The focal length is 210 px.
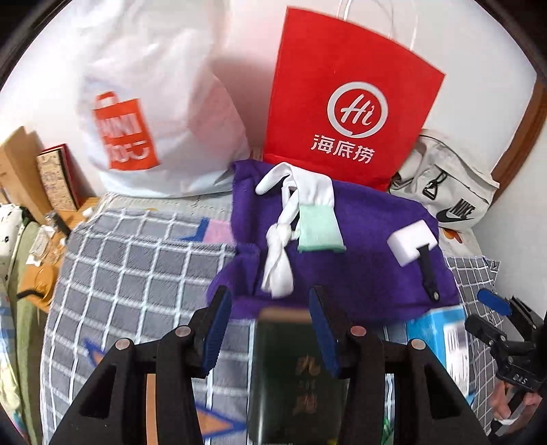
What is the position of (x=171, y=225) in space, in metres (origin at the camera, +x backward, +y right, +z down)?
(-0.261, -0.132, -0.017)

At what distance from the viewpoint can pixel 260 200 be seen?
291 mm

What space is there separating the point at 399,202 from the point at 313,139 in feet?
0.639

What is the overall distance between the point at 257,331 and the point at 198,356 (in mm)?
100

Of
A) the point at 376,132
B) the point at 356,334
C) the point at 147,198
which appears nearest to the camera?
the point at 356,334

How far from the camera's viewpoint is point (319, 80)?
0.639 ft

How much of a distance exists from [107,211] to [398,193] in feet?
1.707

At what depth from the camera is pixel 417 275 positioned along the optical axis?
10.70 inches

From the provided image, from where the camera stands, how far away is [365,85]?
0.189 metres

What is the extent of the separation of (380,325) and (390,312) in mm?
34

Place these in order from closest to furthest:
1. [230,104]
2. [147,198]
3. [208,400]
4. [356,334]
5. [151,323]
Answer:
[356,334] < [208,400] < [151,323] < [230,104] < [147,198]

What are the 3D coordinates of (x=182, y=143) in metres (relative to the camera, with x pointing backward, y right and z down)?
(-0.188, -0.091, -0.098)

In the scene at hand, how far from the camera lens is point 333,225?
10.58 inches

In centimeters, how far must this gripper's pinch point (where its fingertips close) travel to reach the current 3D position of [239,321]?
10.3

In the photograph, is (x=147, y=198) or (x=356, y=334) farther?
(x=147, y=198)

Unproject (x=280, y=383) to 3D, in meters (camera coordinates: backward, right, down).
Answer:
(-0.132, 0.008, 0.110)

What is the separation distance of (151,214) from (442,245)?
54.3cm

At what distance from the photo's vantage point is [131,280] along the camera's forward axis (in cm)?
21.1

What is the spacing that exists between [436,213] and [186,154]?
17.89 inches

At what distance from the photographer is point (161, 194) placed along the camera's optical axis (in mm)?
268

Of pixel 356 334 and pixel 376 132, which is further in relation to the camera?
pixel 376 132

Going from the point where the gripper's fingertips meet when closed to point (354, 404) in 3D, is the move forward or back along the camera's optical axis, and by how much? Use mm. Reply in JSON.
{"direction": "back", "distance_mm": 88}

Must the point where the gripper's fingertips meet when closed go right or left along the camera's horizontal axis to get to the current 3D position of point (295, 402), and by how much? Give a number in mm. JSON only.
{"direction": "right", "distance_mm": 19}

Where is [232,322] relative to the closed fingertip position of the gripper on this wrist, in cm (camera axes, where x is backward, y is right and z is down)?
(-7.9, -4.0, 5.5)

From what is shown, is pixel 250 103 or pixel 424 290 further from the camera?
pixel 250 103

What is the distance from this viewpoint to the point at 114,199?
10.40 inches

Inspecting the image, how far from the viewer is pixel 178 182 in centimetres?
24.8
